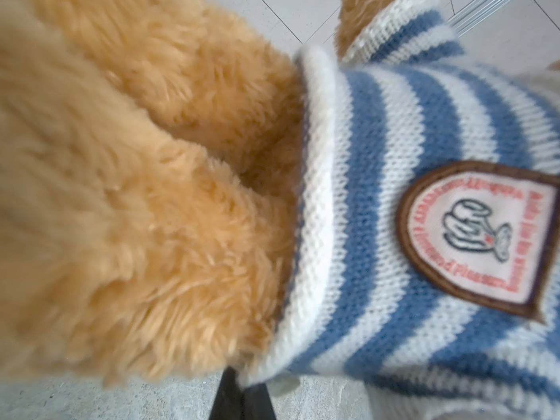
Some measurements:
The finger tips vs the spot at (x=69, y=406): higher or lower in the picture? higher
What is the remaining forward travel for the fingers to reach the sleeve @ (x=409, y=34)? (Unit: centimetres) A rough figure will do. 4 cm
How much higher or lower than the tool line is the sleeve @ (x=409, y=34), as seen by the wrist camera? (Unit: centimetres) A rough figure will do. up by 10 cm
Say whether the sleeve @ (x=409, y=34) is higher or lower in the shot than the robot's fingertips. higher
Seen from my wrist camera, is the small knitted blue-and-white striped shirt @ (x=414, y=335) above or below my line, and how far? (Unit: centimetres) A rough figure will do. up by 4 cm
